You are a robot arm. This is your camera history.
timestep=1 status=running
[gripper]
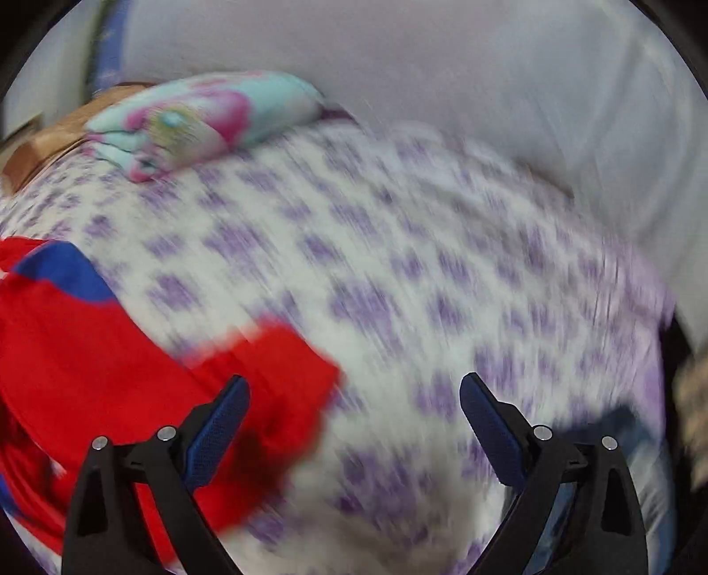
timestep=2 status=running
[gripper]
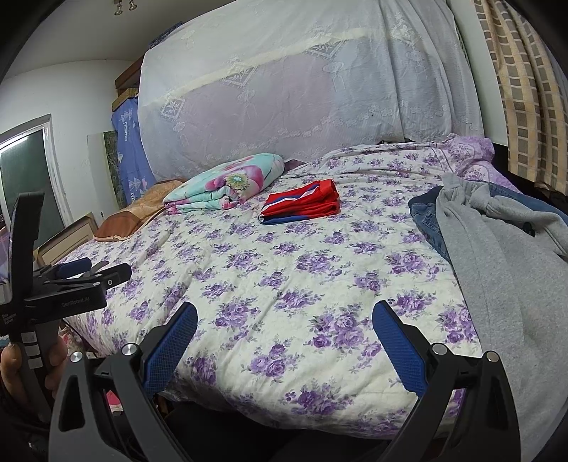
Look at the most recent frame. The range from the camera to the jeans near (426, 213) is 403 millimetres.
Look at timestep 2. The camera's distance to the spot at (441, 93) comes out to 612 millimetres.
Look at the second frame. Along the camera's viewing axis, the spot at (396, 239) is 401 millimetres out.
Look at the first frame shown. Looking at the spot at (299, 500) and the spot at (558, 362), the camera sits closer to the spot at (299, 500).
